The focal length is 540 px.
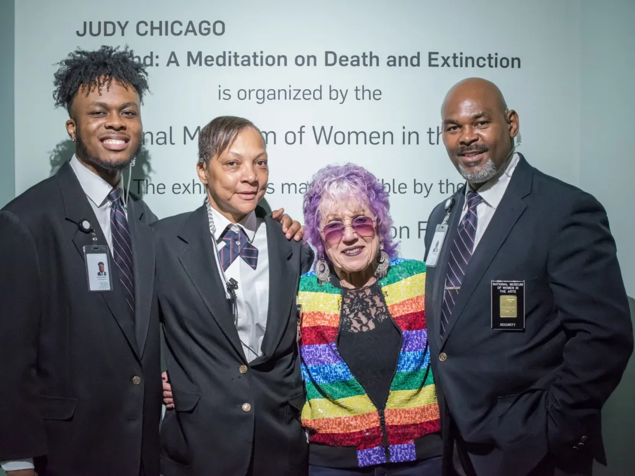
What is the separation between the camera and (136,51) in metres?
3.13

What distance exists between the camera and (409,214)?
3.25 meters

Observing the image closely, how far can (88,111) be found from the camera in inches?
97.7

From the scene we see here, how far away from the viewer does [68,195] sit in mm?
2374

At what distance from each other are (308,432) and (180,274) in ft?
3.00

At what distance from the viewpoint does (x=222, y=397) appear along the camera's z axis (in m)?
2.34

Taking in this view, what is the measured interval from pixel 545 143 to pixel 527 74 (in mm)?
418

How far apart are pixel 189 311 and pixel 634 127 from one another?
108 inches

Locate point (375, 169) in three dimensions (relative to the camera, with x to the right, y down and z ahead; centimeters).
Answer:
(34, -41, 322)

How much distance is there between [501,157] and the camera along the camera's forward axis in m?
2.42

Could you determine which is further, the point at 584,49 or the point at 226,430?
the point at 584,49

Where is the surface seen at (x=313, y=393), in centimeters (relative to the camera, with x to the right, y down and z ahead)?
(-2, 68, 237)

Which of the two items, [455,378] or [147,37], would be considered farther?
[147,37]

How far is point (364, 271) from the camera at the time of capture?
8.29 feet

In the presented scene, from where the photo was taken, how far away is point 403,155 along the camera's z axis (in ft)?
10.6

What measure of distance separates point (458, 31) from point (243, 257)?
1.89 meters

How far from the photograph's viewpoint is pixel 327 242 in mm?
2462

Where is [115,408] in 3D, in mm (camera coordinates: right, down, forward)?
(-871, 733, 2324)

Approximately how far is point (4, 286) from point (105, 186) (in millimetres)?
610

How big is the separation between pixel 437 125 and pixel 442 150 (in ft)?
0.50

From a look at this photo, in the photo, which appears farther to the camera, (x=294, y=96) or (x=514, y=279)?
(x=294, y=96)
